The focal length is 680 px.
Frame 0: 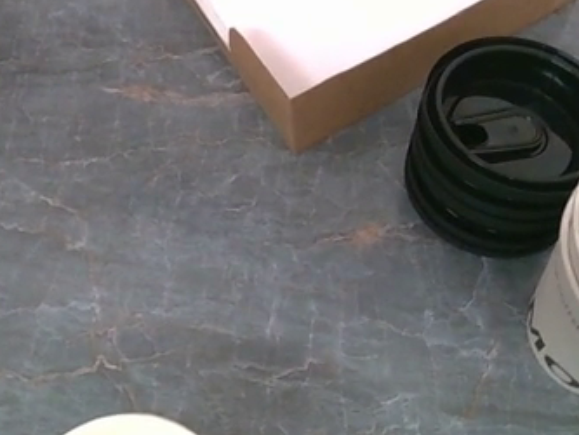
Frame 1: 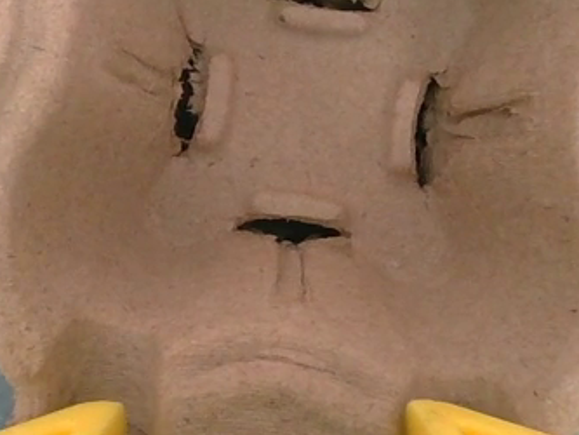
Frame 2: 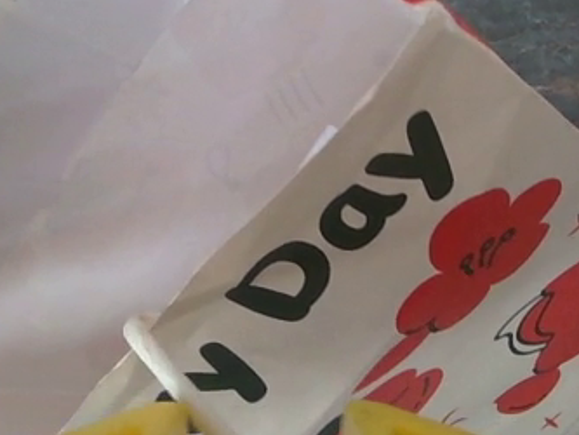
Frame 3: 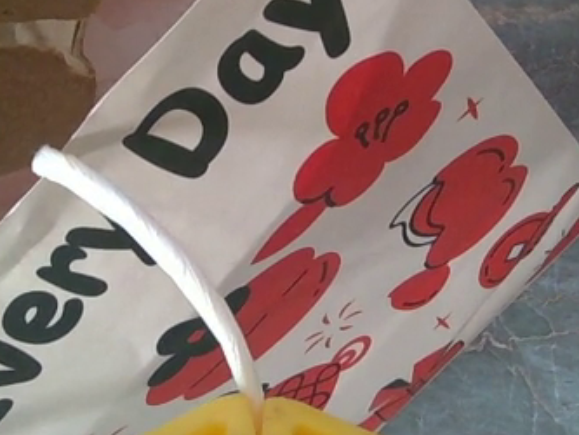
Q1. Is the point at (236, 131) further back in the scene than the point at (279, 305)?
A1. no

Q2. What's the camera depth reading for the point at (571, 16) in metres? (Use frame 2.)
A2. roughly 0.347m

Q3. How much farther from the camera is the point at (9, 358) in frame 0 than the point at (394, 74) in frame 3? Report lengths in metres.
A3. 0.232m

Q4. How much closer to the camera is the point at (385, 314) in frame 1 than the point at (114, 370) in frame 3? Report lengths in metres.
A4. 0.021m

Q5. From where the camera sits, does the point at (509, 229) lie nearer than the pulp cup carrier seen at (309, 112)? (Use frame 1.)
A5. yes

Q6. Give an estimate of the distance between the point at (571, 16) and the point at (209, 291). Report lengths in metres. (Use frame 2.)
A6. roughly 0.312m

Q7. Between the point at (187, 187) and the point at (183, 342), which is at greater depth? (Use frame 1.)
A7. the point at (187, 187)

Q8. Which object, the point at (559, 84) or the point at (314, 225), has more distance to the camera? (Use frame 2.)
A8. the point at (559, 84)

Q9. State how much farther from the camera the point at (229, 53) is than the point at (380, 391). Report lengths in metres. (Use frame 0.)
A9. roughly 0.062m

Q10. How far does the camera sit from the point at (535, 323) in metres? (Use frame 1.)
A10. roughly 0.104m

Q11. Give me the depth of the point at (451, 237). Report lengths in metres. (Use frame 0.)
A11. roughly 0.334m

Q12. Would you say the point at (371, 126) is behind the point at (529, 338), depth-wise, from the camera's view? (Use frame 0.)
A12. yes

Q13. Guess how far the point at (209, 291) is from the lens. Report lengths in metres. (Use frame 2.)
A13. roughly 0.103m

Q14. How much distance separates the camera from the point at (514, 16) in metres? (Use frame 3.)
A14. roughly 0.340m

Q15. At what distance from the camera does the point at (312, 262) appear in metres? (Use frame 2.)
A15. roughly 0.110m

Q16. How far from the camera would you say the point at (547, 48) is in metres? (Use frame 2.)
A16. roughly 0.352m

